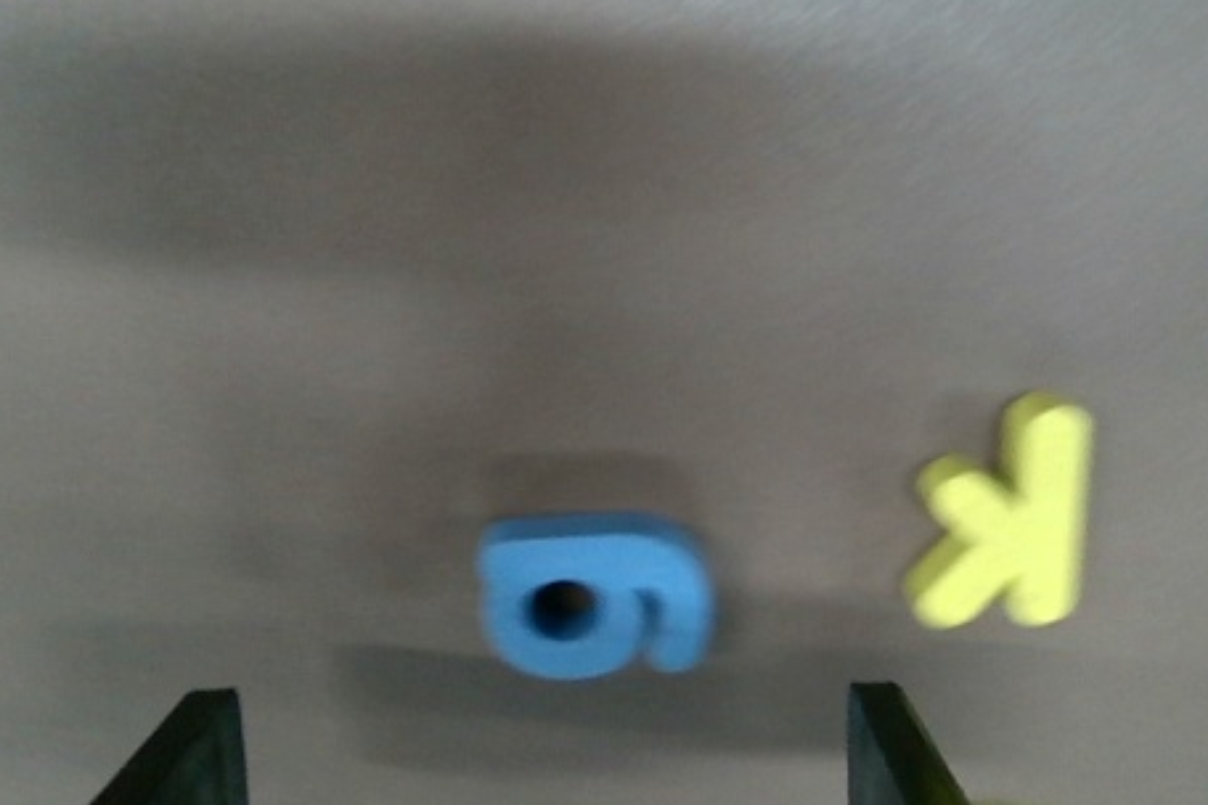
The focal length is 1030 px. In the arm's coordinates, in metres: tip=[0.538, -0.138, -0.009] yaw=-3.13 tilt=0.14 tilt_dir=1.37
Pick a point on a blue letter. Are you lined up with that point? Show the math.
Blue letter: pixel (589, 602)
Spot straight below the gripper: (548, 700)
Error right in the picture ≈ 0.007 m
Error up in the picture ≈ 0.021 m
Picture right, in the arm's axes = (cos(yaw), sin(yaw)) = (cos(-3.13), sin(-3.13)) = (-1.000, -0.012)
Picture up, in the arm's axes = (-sin(yaw), cos(yaw)) = (0.012, -1.000)
Move = error right · picture right + error up · picture up = 0.007 · (-1.000, -0.012) + 0.021 · (0.012, -1.000) = (-0.007, -0.021) m
Goal = tip + move = (0.538, -0.138) + (-0.007, -0.021) = (0.531, -0.159) m
Length of the move = √((-0.007)² + (-0.021)²) = 0.022 m
Lined up (within 0.02 m)? 0.022 ≥ 0.02, so no
